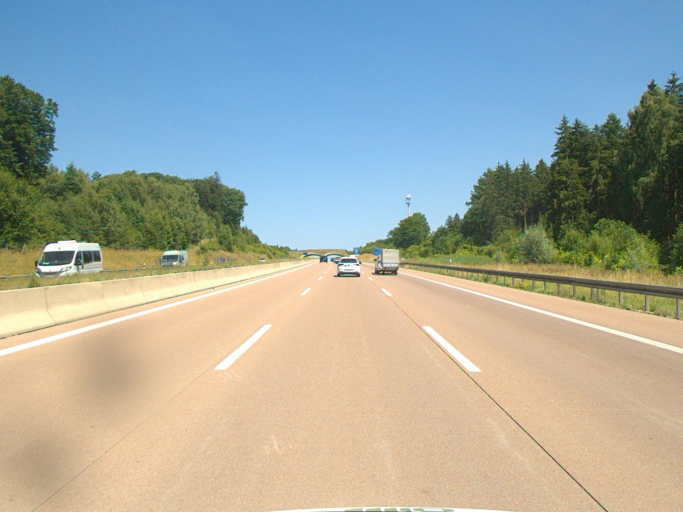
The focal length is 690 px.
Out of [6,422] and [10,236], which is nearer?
[6,422]

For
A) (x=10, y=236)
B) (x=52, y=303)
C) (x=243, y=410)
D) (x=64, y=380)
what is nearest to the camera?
(x=243, y=410)

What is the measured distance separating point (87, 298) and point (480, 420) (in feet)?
43.9

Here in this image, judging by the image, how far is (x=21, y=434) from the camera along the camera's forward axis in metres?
6.06

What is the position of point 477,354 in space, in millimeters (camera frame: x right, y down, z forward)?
(2141, 1479, 10800)

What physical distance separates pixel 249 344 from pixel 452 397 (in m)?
5.18

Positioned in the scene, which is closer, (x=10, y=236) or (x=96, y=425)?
(x=96, y=425)

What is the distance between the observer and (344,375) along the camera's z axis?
8.95m

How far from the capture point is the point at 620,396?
24.5 ft

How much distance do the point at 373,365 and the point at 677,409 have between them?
4.07 metres

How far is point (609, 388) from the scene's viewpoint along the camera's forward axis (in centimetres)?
801

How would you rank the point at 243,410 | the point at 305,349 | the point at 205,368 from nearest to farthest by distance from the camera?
the point at 243,410, the point at 205,368, the point at 305,349

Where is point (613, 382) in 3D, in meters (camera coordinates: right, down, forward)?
(3.36, 1.48, 8.43)

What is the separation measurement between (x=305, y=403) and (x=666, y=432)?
11.3 feet

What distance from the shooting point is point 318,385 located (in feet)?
27.1

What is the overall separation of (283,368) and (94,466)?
4.46 metres

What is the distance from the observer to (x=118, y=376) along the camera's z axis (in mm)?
8836

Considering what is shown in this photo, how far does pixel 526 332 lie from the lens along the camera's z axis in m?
14.0

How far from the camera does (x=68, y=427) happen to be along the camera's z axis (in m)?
6.30

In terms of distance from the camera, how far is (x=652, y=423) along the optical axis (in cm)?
632

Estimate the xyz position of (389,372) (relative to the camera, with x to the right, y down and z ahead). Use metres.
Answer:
(0.63, 1.46, 9.09)

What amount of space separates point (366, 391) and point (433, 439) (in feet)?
7.04
